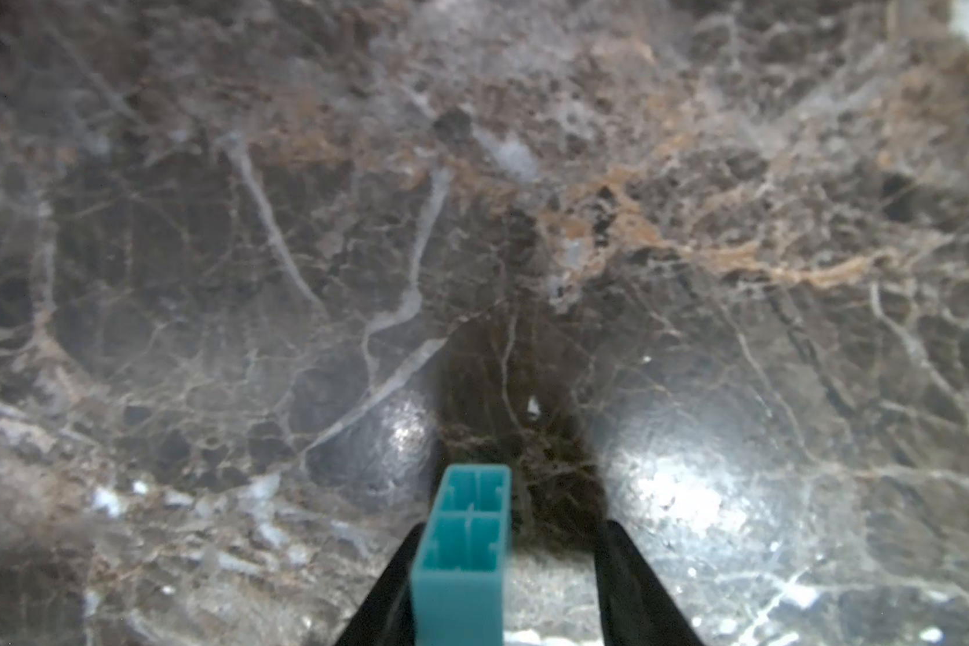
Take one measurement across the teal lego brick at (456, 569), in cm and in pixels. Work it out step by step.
Real size ≈ 1.6 cm
Opposite edges: (412, 568), (505, 572)
Size in pixels = sqrt((505 - 412)^2 + (572 - 568)^2) = 93 px
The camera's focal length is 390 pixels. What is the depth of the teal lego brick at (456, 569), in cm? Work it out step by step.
Distance from the camera = focal length * real size / size in pixels = 390 * 1.6 / 93 = 6.7 cm
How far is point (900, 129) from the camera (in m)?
0.076
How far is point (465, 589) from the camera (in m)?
0.067
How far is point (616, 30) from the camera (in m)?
0.076
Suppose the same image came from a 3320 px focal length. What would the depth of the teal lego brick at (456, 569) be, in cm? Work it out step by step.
Distance from the camera = focal length * real size / size in pixels = 3320 * 1.6 / 93 = 57.1 cm
